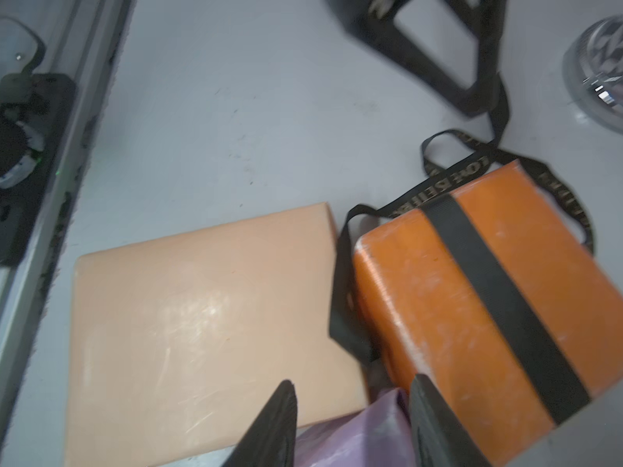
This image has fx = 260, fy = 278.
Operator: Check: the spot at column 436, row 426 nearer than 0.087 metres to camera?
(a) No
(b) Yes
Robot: b
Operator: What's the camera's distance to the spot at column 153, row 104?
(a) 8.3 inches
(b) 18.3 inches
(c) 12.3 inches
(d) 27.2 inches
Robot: c
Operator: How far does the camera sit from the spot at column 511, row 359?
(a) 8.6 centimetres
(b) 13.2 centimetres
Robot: b
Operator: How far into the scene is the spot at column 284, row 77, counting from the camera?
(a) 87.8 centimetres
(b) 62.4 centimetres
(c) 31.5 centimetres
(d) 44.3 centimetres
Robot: c
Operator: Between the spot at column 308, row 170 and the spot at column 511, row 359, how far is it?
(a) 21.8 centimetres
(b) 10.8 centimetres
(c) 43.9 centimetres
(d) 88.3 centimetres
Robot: a
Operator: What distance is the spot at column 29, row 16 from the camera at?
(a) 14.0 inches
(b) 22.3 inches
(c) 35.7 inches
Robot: a
